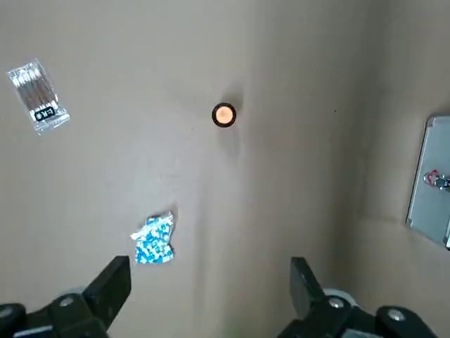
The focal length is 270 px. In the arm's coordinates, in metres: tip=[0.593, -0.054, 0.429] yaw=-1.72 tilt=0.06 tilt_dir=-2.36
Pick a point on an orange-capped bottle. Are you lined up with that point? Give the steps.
Orange-capped bottle: at (223, 115)
Where the gripper would land: (215, 163)
Offset right in the image: about 0.017 m
Offset up in the image: about 0.098 m
Image right, in the arm's axes = (cos(yaw), sin(yaw)) = (cos(-1.72), sin(-1.72)) = (-0.149, -0.989)
Image up, in the arm's axes = (-sin(yaw), cos(yaw)) = (0.989, -0.149)
Move = offset right * image right + offset up * image up = 0.017 * (-0.149, -0.989) + 0.098 * (0.989, -0.149) = (0.094, -0.031) m
New position = tip + move = (0.593, -0.054) + (0.094, -0.031) = (0.687, -0.085) m
Length of the move = sqrt(0.094^2 + (-0.031)^2) = 0.099 m
Lined up (within 0.02 m)? 0.099 >= 0.02, so no
